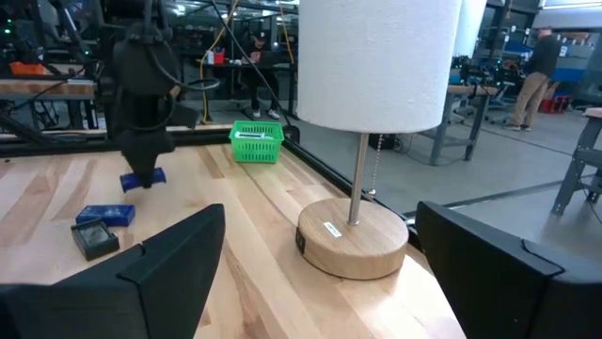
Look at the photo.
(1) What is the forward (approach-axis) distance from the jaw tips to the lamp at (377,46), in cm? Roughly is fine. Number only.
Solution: 18
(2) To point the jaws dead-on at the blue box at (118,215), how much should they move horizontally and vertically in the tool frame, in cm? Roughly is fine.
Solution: left by 25, down by 14
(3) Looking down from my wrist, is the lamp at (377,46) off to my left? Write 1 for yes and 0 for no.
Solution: 0
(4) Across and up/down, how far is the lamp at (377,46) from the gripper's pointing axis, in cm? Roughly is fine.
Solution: right by 5, up by 6
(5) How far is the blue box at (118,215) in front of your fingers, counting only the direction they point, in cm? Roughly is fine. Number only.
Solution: 26
